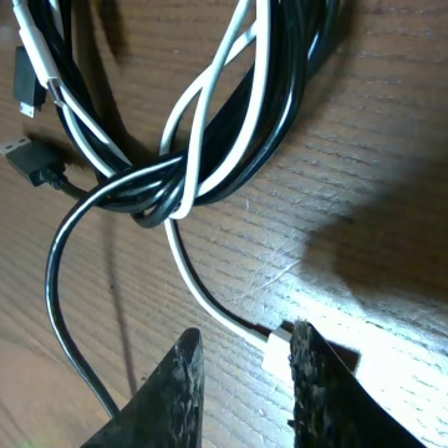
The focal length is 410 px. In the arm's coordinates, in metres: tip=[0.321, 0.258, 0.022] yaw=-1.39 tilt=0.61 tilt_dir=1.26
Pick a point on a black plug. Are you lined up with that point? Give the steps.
Black plug: pixel (32, 156)
Going straight down, the gripper lands at: (293, 324)
Gap right in the picture: about -0.108 m
Gap up in the picture: about 0.050 m
Picture right, in the arm's axes = (cos(yaw), sin(yaw)) = (cos(-1.39), sin(-1.39)) = (0.180, -0.984)
Picture up, in the arm's axes = (-sin(yaw), cos(yaw)) = (0.984, 0.180)
Move = gap right * picture right + gap up * picture up = -0.108 * (0.180, -0.984) + 0.050 * (0.984, 0.180) = (0.030, 0.115) m
Target = tip + move = (0.321, 0.258) + (0.030, 0.115) = (0.351, 0.373) m
Length of the move = sqrt(0.030^2 + 0.115^2) = 0.119 m
Lined up (within 0.02 m)? 0.119 >= 0.02, so no
